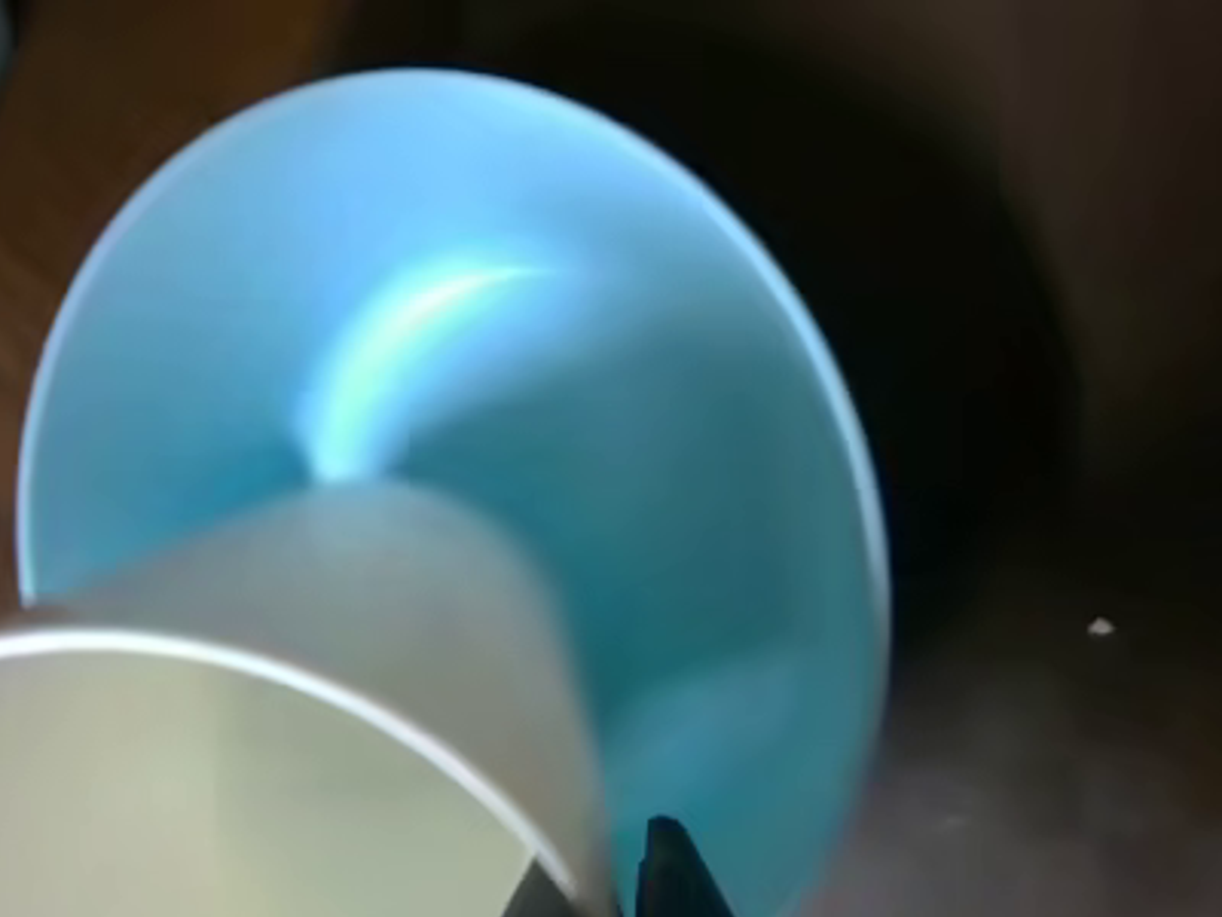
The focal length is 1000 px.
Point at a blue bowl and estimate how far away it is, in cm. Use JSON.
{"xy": [426, 288], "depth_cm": 15.1}
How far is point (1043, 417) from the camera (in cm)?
13.4
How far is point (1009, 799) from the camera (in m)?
0.142
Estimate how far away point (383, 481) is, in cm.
16.4
